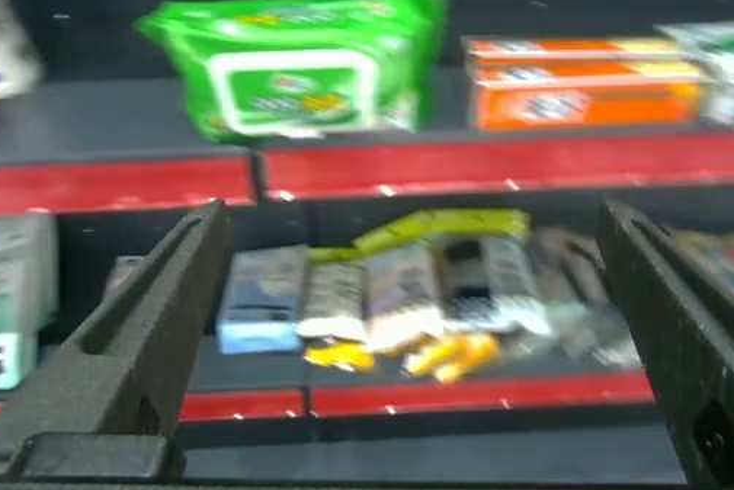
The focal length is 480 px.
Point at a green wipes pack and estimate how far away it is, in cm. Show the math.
Location: (307, 64)
Opposite edges: (179, 69), (436, 54)
Span in pixels = sqrt((436 - 179)^2 + (69 - 54)^2) = 257 px
Physical span: about 19.2 cm
Depth = focal length * physical span / span in pixels = 480 * 19.2 / 257 = 35.9 cm
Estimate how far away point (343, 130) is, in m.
0.393
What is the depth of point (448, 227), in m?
0.776
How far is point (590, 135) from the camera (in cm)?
40.0
